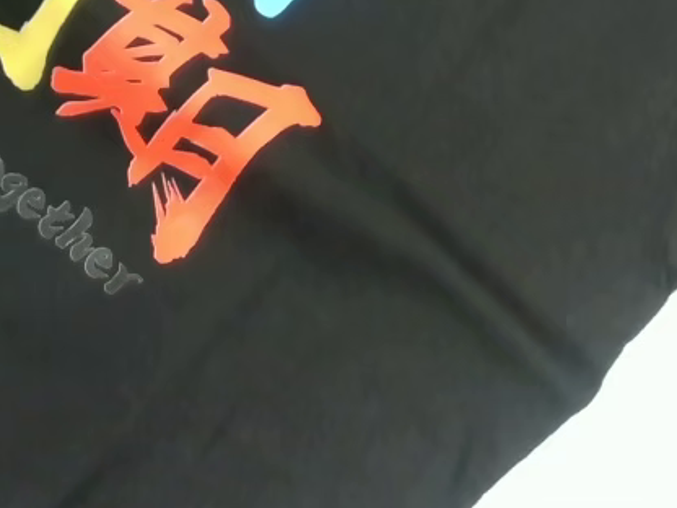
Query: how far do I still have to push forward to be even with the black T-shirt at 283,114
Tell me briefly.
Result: 6.1 inches along the approach axis.
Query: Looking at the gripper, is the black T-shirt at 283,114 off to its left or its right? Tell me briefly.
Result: left
